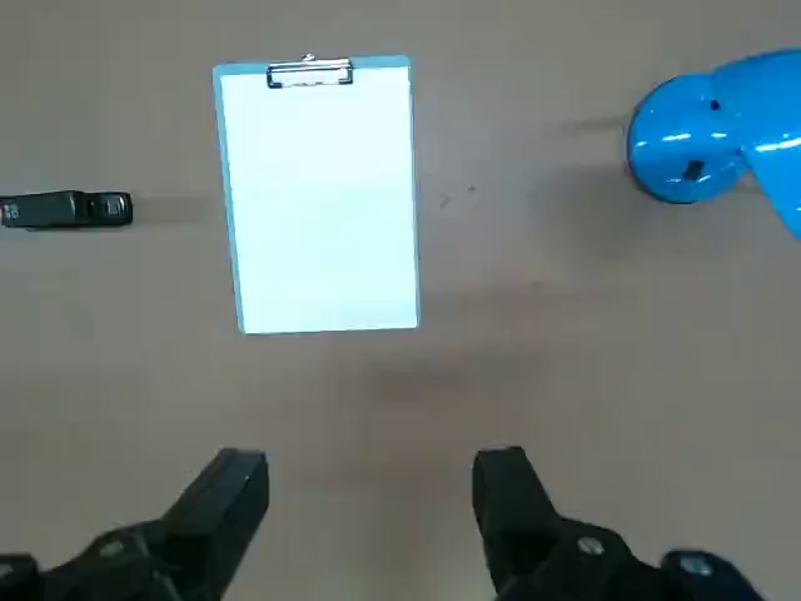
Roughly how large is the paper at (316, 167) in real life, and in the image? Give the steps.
Physical size ≈ 31.1 cm
Edge pixels: (312, 56), (323, 330)
Apparent size = √((323 − 312)² + (330 − 56)²) = 274 px
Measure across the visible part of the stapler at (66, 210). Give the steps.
Physical size ≈ 4.0 cm
Edge pixels: (65, 190), (67, 228)
Apparent size = √((67 − 65)² + (228 − 190)²) = 38 px
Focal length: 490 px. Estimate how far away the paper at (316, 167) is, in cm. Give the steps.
Depth = focal length × physical size / apparent size = 490 × 31.1 / 274 = 55.6 cm
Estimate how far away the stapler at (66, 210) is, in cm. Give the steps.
Depth = focal length × physical size / apparent size = 490 × 4.0 / 38 = 51.6 cm
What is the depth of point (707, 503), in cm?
62.6
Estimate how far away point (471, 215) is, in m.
0.562
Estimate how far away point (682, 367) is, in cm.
59.2
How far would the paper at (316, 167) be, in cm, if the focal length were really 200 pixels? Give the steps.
Depth = focal length × physical size / apparent size = 200 × 31.1 / 274 = 22.7 cm
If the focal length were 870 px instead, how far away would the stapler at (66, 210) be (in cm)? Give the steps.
Depth = focal length × physical size / apparent size = 870 × 4.0 / 38 = 91.6 cm
